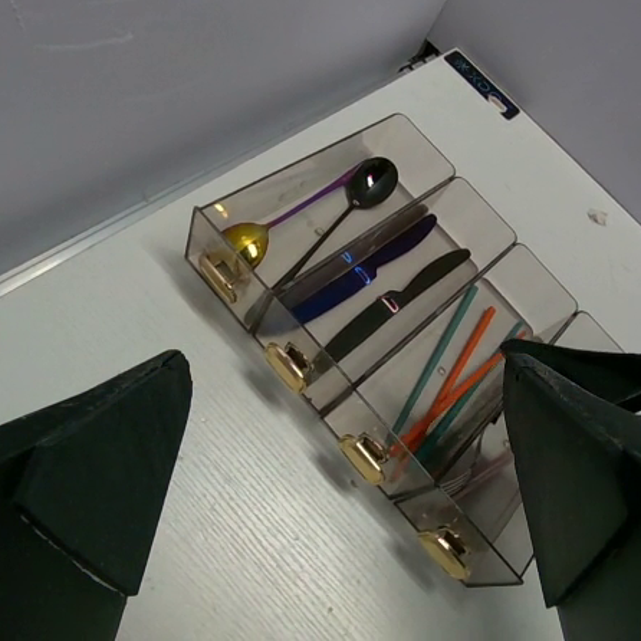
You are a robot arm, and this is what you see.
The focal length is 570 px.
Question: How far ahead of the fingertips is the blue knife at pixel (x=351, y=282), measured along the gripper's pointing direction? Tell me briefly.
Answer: That'd be 229 millimetres.

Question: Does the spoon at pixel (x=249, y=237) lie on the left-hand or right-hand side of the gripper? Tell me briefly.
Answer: Confirmed: left.

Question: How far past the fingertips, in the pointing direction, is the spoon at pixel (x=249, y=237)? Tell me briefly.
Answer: Roughly 232 millimetres.

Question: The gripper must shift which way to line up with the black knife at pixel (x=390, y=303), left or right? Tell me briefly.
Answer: Right, as far as I can tell.

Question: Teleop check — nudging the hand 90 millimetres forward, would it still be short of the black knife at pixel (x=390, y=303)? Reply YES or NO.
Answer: YES

